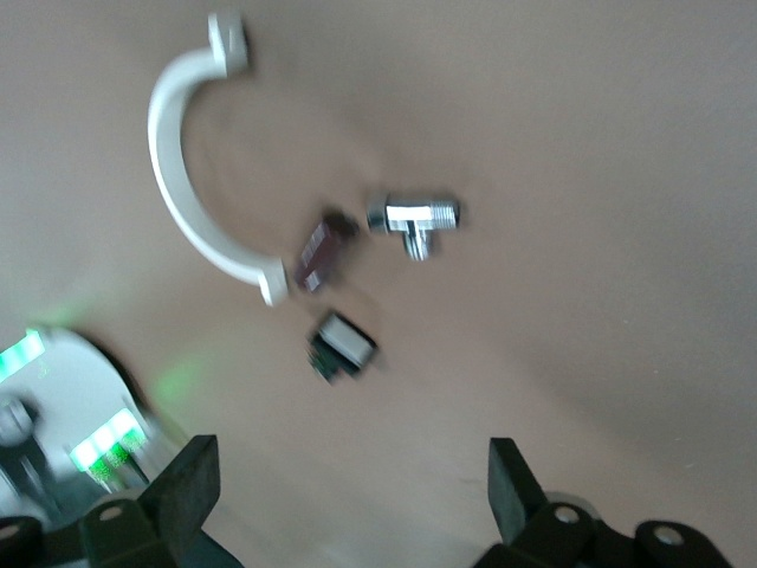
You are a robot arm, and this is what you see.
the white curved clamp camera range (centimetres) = 29
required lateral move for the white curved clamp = left
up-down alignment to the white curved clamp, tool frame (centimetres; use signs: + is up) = +19
